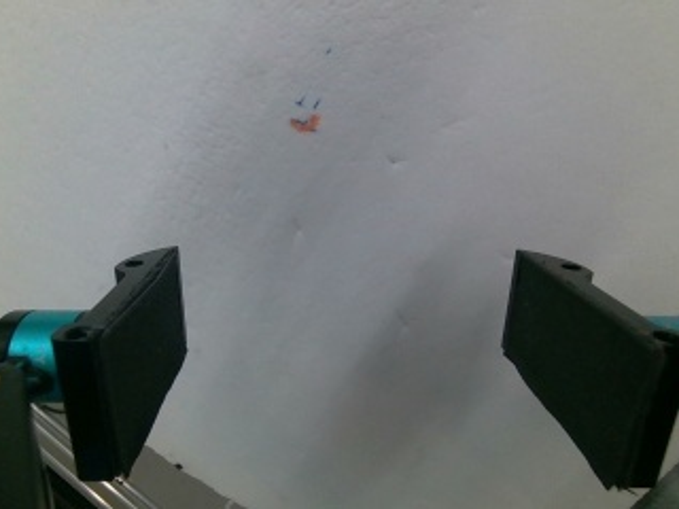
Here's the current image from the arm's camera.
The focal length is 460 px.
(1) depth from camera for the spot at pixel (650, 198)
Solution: 13.0 cm from the camera.
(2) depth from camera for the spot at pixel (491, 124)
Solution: 13.3 cm from the camera.
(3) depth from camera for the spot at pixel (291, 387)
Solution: 15.8 cm from the camera.
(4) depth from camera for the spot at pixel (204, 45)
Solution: 14.1 cm from the camera.
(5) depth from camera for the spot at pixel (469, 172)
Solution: 13.6 cm from the camera.
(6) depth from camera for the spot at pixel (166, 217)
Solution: 15.5 cm from the camera.
